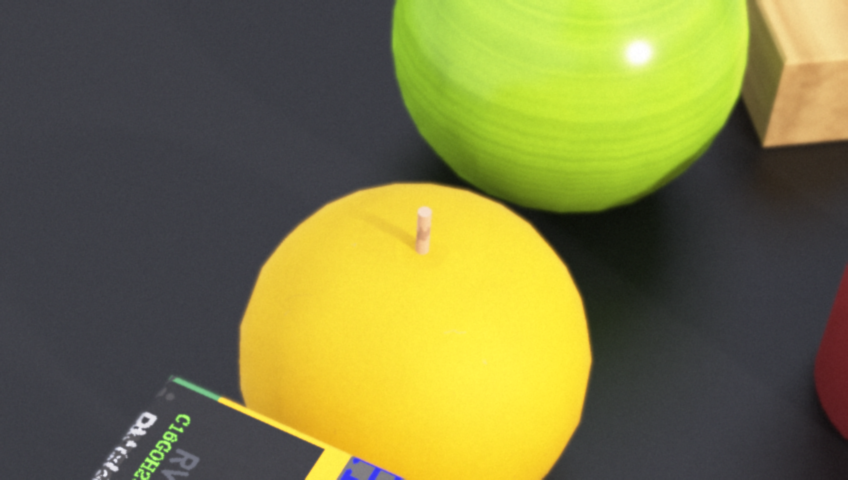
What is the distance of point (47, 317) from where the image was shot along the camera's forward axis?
404 mm

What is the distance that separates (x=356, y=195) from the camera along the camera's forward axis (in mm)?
357

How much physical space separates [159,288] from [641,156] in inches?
4.34

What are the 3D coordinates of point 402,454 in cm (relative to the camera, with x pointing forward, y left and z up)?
(33.0, 0.4, -3.8)

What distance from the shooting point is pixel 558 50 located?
379mm

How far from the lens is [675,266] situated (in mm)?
422

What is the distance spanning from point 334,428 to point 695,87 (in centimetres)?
11.4

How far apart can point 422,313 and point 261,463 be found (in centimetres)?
4.9

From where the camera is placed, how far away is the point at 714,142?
1.475 feet

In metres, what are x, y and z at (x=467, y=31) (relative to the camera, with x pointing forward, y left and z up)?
(0.386, -0.009, 0.044)

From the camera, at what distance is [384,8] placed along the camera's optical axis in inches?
18.78

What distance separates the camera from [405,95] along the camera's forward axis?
16.28 inches

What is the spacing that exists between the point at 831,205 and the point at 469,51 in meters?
0.106

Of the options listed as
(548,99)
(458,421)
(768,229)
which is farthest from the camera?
(768,229)

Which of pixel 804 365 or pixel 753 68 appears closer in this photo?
pixel 804 365

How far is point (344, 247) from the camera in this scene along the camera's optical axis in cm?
34.0

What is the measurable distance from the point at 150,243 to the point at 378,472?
14.1 centimetres

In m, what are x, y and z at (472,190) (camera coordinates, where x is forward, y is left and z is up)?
(0.435, -0.011, 0.012)

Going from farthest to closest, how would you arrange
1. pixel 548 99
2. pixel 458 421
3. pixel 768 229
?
pixel 768 229, pixel 548 99, pixel 458 421

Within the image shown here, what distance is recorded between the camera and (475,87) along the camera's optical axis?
0.388 meters

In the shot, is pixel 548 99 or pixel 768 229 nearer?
pixel 548 99

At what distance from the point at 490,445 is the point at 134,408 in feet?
0.300

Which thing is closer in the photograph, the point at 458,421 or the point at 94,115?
the point at 458,421
